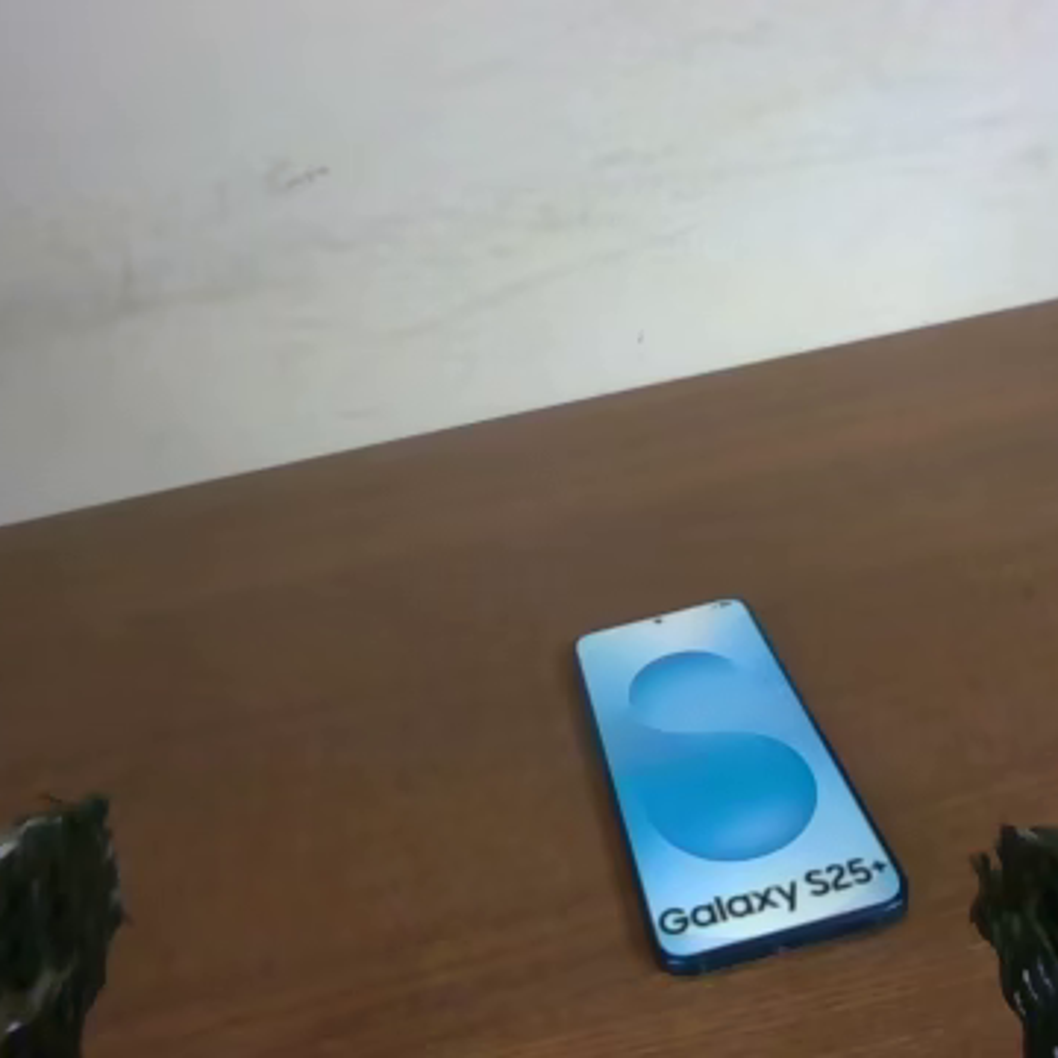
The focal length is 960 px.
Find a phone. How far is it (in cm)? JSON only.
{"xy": [765, 868], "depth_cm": 28.5}
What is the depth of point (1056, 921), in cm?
8.8
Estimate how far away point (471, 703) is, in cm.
38.6
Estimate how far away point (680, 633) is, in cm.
38.8
